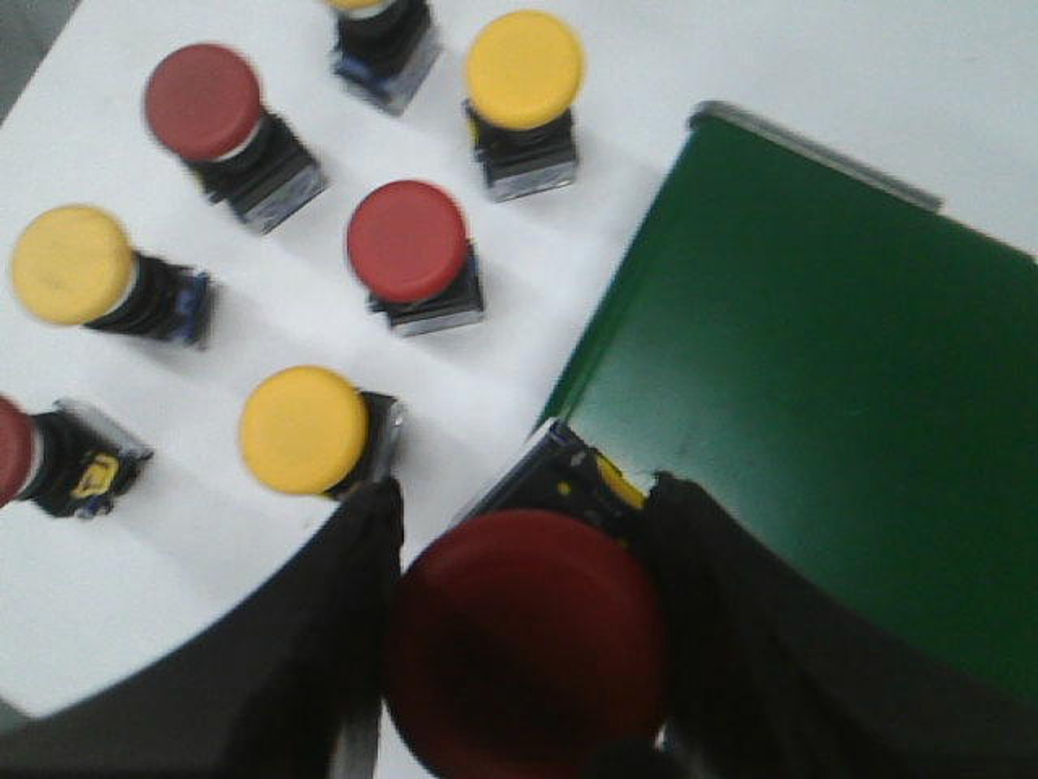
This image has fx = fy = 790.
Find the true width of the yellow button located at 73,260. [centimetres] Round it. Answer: 4 centimetres
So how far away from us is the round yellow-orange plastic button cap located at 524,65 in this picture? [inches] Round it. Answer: 10 inches
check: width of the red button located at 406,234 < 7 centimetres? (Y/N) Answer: Y
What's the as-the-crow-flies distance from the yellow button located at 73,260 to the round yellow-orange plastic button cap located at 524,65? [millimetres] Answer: 153 millimetres
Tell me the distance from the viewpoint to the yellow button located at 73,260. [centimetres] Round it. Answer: 25 centimetres
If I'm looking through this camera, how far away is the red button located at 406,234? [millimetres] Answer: 245 millimetres
